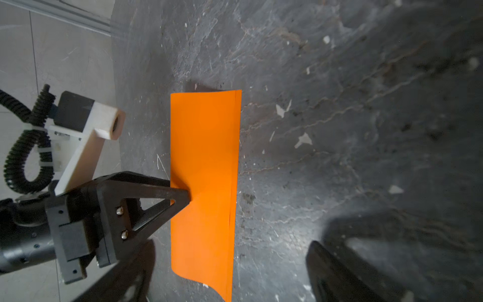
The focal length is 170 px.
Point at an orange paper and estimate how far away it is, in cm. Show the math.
Location: (205, 113)
Opposite edges: (198, 281), (206, 92)
Size in the image = √((206 - 198)² + (281 - 92)²) = 189 px
Real size ≈ 19.5 cm
Depth = focal length · real size / size in the image = 170 · 19.5 / 189 = 17.5 cm
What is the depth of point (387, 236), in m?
0.08
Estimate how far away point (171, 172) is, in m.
0.19
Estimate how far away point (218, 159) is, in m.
0.16
